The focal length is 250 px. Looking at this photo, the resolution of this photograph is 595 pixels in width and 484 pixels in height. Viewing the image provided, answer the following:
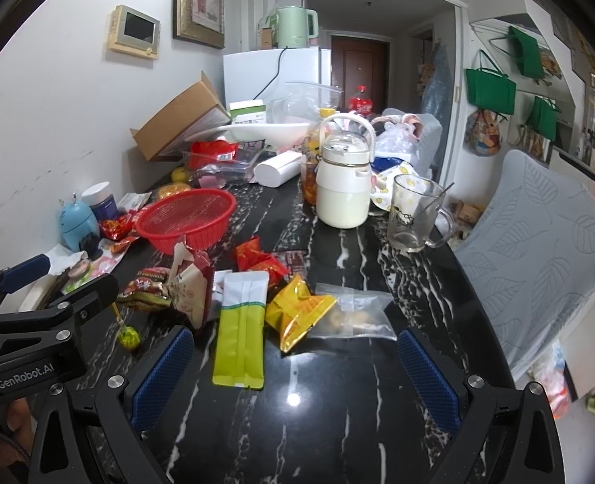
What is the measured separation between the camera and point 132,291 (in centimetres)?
24.4

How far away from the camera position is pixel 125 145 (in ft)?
1.76

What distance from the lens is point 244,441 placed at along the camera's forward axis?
0.16m

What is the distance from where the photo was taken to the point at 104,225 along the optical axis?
41.1 centimetres

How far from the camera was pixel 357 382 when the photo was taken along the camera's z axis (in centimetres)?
21.1

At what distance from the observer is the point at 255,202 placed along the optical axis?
0.53 m

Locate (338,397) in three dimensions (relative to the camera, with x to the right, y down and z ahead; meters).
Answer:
(0.039, 0.146, 0.198)

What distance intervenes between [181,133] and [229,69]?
0.69 meters

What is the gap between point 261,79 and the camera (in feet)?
3.19

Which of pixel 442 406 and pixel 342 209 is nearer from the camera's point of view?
pixel 442 406

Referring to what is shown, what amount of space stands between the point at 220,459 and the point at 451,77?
2460 mm

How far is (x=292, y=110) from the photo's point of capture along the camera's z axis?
72.5 centimetres

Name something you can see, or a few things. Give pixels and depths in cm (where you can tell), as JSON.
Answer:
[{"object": "yellow packet", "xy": [297, 306], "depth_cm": 24.2}, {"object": "empty red mesh basket", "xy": [188, 222]}, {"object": "green lollipop", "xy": [128, 337], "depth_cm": 21.7}, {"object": "grey chair", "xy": [543, 254]}, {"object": "clear bag", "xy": [358, 315]}]

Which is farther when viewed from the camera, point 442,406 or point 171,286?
point 171,286

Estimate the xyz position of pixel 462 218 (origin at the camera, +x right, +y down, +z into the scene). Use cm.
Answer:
(132.0, -20.0, 165.9)

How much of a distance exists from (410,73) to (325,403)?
11.625ft

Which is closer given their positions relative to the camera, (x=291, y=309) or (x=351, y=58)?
(x=291, y=309)

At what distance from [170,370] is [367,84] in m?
4.18
